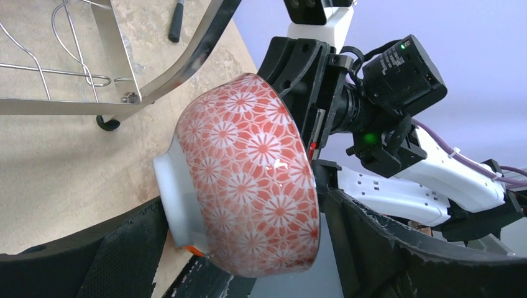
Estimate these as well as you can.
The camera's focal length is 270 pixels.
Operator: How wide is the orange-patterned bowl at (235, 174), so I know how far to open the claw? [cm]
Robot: 6.3 cm
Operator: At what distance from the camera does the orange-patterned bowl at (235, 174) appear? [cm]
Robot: 10.2 cm
